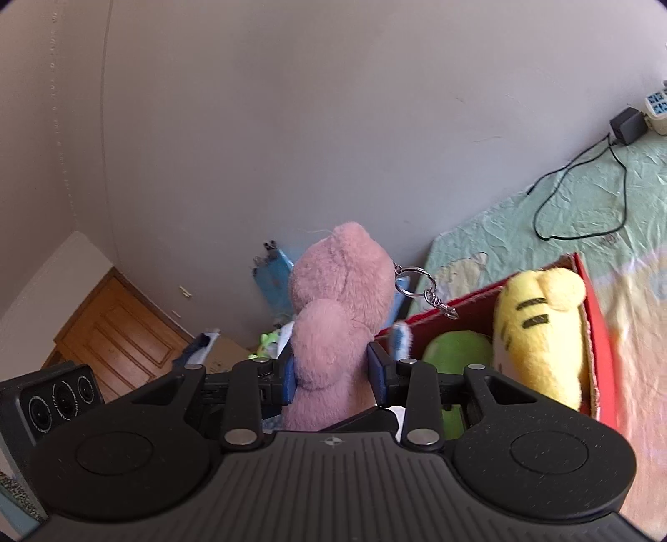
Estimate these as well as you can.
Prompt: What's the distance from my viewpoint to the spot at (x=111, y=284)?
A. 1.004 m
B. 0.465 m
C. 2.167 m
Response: C.

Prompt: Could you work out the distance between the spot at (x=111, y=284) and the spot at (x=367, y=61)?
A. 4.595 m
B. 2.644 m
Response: B.

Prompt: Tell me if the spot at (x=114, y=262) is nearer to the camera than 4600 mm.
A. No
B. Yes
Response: B.

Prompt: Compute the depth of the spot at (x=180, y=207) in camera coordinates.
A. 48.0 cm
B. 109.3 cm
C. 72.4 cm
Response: B.

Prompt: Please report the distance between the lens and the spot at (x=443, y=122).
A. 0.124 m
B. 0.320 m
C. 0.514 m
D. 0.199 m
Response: C.

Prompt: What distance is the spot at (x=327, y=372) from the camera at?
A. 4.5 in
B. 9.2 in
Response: A.

